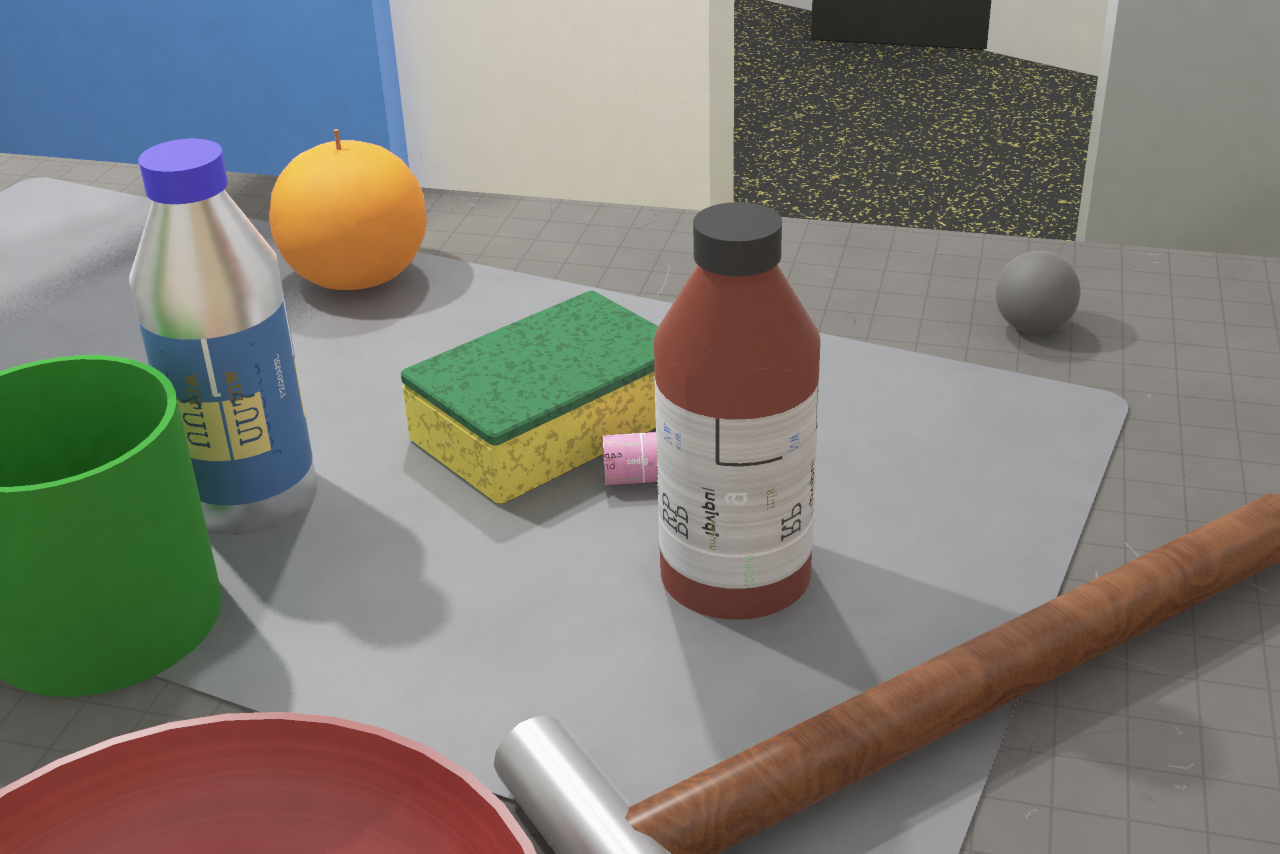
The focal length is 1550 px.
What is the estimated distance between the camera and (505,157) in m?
2.244

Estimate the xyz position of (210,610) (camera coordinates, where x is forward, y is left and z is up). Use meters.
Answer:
(0.581, 0.161, -0.069)

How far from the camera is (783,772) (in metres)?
0.482

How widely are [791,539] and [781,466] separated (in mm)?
35

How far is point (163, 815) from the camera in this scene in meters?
0.470

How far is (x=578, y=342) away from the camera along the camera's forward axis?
0.682 m

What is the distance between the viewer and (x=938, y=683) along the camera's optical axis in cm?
51.1

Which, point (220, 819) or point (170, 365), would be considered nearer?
point (220, 819)

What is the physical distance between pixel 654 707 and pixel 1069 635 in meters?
0.146

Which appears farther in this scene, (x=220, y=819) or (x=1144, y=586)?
(x=1144, y=586)

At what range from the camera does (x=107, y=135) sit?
232.6 cm

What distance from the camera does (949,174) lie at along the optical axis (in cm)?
261.8

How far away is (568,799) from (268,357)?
226 mm

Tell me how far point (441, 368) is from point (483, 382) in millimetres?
23

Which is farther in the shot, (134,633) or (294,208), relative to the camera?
(294,208)

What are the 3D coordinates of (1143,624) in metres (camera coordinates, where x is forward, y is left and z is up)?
(0.549, -0.179, -0.070)

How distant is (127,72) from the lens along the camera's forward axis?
225.7 centimetres
